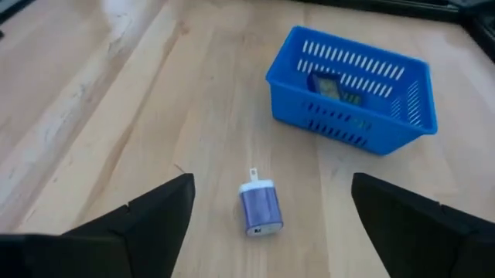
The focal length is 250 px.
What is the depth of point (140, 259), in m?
0.065
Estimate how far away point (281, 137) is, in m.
0.258
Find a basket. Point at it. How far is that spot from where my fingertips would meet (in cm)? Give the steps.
Where the fingertips would meet: pixel (272, 183), depth ≈ 10.9 cm
Basket: pixel (379, 126), depth ≈ 21.8 cm
Ahead = object depth − fingertip depth = 21.8 − 10.9 = 10.9 cm
Right of the fingertips ≈ 10.4 cm
Down from the fingertips ≈ -3.1 cm
Distance = √(ahead² + right² + down²) = √(10.9² + 10.4² + (-3.1)²) = 15.4 cm
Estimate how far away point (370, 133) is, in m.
0.230
